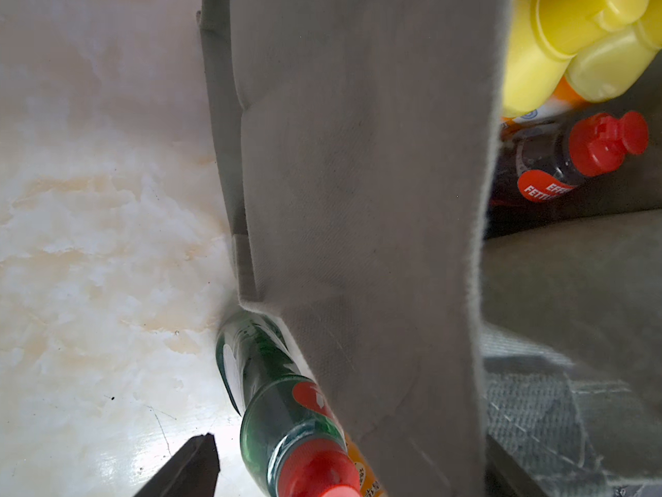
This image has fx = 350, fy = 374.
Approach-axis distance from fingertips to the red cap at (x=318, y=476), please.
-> 15 millimetres.
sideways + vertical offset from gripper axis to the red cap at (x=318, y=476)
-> Left 6 millimetres and down 31 millimetres.
